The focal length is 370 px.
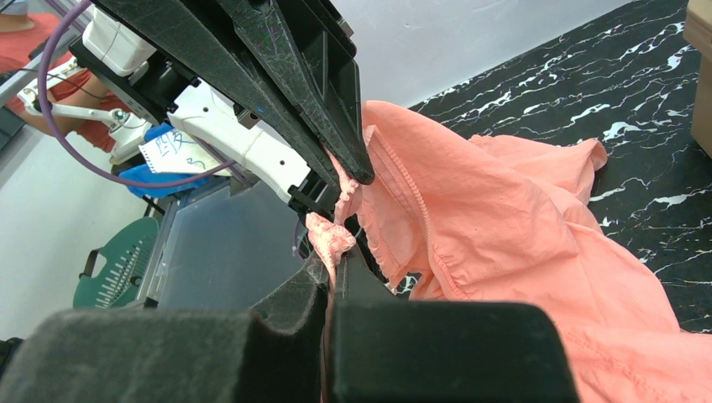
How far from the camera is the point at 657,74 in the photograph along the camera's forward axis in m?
0.50

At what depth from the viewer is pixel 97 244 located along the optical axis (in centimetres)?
209.4

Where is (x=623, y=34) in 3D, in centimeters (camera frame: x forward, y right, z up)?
(57.6, 42.7, 27.3)

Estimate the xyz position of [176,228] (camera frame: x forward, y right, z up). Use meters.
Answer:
(0.895, -0.444, -0.058)

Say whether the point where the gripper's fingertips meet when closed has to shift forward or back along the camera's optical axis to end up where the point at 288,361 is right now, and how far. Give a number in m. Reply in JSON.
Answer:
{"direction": "back", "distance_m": 0.101}

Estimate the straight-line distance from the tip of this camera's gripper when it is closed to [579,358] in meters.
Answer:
0.28

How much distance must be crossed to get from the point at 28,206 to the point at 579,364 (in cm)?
247.5

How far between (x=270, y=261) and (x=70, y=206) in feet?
6.68

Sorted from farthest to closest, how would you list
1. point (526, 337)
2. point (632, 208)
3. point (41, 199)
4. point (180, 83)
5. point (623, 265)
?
1. point (41, 199)
2. point (180, 83)
3. point (632, 208)
4. point (623, 265)
5. point (526, 337)

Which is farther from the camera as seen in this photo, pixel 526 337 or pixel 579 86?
pixel 579 86

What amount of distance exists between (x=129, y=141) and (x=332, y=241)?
1252 millimetres

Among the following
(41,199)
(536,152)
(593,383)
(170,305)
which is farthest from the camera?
(41,199)

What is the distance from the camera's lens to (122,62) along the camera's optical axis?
1.291 feet

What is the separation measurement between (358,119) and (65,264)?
7.753 feet

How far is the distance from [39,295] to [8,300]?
11.2 cm

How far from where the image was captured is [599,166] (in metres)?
0.46

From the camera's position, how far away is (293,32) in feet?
0.55

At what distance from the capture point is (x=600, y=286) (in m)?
0.34

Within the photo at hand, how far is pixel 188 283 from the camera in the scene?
2.434ft

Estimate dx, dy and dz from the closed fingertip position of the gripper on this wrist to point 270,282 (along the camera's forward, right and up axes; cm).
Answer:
(47.7, -14.0, -11.5)

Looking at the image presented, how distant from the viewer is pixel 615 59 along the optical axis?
55.5 cm

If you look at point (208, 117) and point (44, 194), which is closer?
point (208, 117)

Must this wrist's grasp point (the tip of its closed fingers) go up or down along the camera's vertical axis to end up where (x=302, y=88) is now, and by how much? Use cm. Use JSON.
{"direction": "up", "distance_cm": 6.2}

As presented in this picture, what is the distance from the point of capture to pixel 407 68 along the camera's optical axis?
29.11 inches

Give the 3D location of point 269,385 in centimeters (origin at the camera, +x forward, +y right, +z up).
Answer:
(4.5, -1.1, -2.2)

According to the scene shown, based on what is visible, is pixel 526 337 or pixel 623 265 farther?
pixel 623 265

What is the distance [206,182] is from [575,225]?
0.85m
